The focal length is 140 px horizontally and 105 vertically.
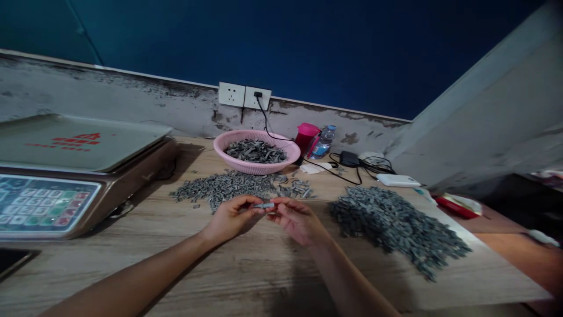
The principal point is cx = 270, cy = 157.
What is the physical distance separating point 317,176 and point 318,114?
1.066 ft

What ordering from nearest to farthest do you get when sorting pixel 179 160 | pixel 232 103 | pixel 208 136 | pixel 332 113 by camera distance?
pixel 179 160, pixel 232 103, pixel 332 113, pixel 208 136

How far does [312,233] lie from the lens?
0.750ft

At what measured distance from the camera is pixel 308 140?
0.60m

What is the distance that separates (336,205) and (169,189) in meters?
0.45

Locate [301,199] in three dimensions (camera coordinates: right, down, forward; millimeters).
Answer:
(88, 160, 395)

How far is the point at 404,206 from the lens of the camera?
0.42 metres

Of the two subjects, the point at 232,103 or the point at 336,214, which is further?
the point at 232,103

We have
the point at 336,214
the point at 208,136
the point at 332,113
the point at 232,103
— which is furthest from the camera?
the point at 208,136

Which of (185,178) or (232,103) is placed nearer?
(185,178)

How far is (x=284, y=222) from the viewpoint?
275 mm

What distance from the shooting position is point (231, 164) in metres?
0.44

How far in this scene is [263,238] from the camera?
285 millimetres

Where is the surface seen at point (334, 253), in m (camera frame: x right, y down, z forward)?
(0.101, 0.202, 0.220)

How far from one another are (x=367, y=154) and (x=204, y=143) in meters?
0.82

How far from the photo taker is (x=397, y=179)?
56.6 centimetres

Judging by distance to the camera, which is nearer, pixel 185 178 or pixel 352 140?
pixel 185 178

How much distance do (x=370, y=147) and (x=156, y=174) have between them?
899mm

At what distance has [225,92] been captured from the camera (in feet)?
1.55

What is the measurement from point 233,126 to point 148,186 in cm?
38.9

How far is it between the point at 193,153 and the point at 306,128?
428 millimetres

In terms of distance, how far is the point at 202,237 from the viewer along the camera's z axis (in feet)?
0.70

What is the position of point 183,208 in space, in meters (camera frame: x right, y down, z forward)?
(-0.199, 0.154, 0.316)
